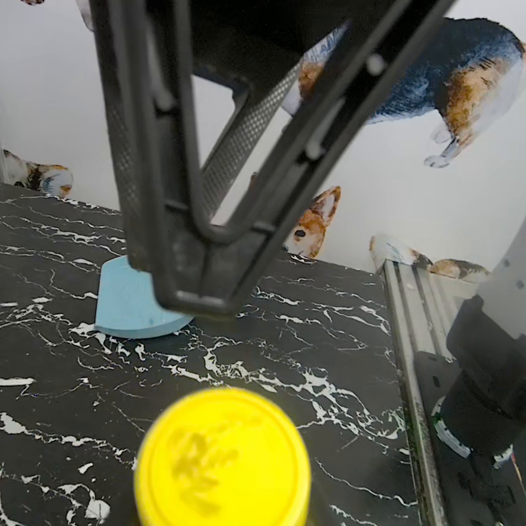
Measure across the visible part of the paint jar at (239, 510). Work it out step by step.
Real span ≈ 2.8 cm
Edges: (138, 510), (307, 510)
Apparent span = 307 - 138 = 169 px
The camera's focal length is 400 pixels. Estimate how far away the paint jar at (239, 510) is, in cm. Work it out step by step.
Depth = focal length × real span / apparent span = 400 × 2.8 / 169 = 6.6 cm
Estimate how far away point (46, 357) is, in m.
0.41
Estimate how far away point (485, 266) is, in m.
0.63
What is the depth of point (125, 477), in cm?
32.7
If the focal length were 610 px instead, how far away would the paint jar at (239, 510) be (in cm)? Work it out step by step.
Depth = focal length × real span / apparent span = 610 × 2.8 / 169 = 10.1 cm
